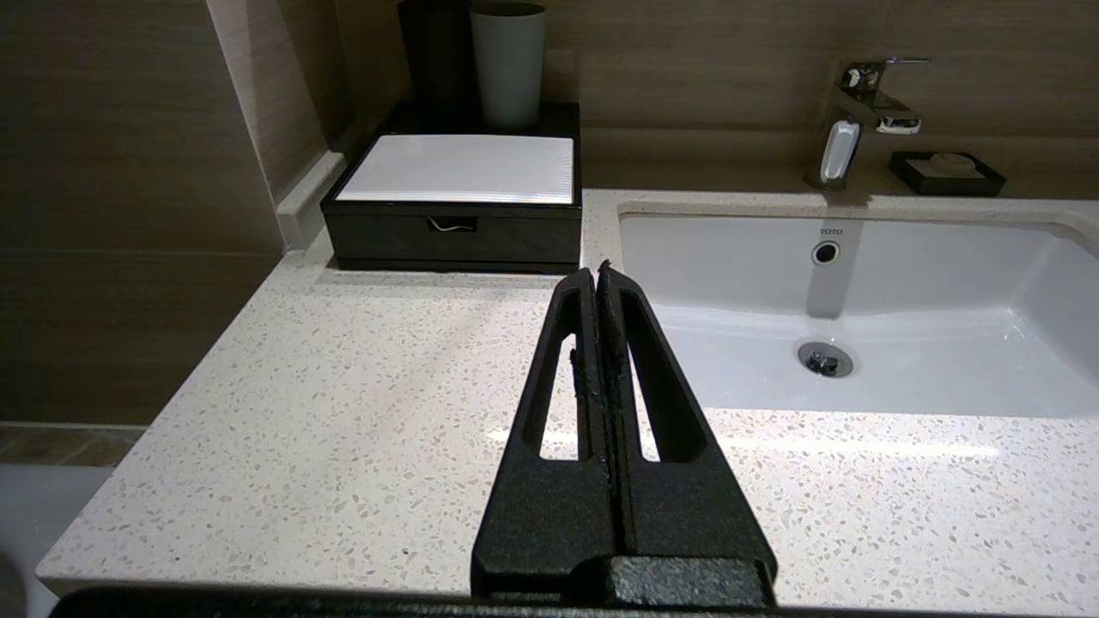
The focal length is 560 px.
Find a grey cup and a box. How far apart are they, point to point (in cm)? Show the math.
Grey cup: pixel (507, 65), depth ≈ 54.7 cm
Box: pixel (454, 233), depth ≈ 46.6 cm
Difference in the image plane ≈ 18.0 cm
Depth difference = 54.7 − 46.6 = 8.1 cm
Total distance = √(difference in the image plane² + depth difference²) = √(18.0² + 8.1²) = 19.7 cm
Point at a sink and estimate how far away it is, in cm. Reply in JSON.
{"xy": [859, 326], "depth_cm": 65.9}
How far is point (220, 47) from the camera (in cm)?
40.6
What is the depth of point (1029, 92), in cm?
62.3
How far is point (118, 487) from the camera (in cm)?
32.0
